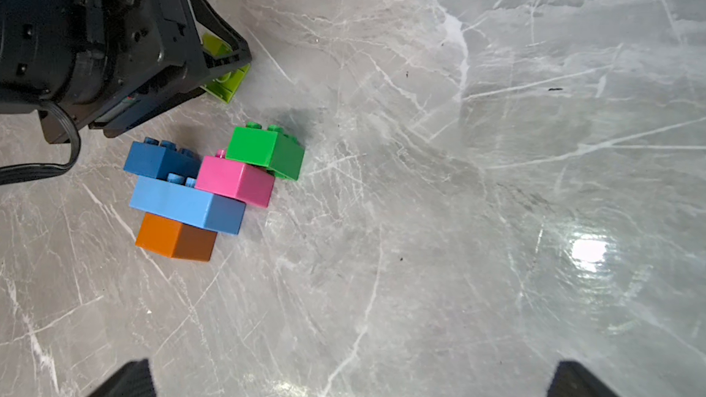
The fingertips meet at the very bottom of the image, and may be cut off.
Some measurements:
lateral correction for the orange brick:
Left by 10.3 centimetres.
the orange brick ahead of fingertips along the approach axis:
12.7 centimetres.
